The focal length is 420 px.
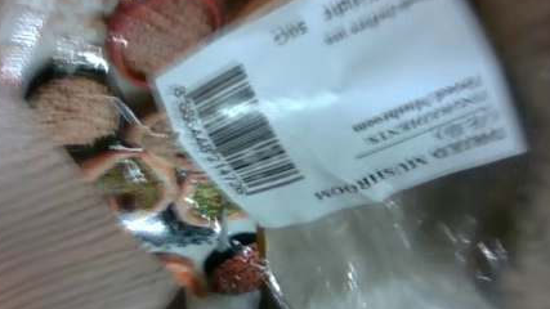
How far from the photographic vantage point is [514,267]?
0.105 m

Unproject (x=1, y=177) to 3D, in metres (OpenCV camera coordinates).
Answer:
(-0.066, 0.005, 0.093)

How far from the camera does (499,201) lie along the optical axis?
101mm

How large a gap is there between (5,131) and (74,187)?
0.066ft

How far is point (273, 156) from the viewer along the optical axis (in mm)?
88

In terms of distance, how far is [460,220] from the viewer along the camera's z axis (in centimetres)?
10.1

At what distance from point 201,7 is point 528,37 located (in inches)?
2.58

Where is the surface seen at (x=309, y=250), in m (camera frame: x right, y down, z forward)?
(0.008, 0.023, 0.101)

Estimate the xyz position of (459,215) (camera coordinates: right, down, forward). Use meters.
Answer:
(0.042, 0.014, 0.101)

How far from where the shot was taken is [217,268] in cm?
9.9

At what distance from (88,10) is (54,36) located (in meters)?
0.010

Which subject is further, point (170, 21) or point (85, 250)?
point (85, 250)

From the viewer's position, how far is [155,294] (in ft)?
0.348

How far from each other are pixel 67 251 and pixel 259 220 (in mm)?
50

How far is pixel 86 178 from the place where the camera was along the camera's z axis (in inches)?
3.69

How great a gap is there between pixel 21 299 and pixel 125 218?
0.042 m

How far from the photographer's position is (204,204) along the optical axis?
93 mm

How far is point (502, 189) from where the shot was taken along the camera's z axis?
10.0cm

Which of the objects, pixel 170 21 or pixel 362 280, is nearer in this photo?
pixel 170 21

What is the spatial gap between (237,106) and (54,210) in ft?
0.176
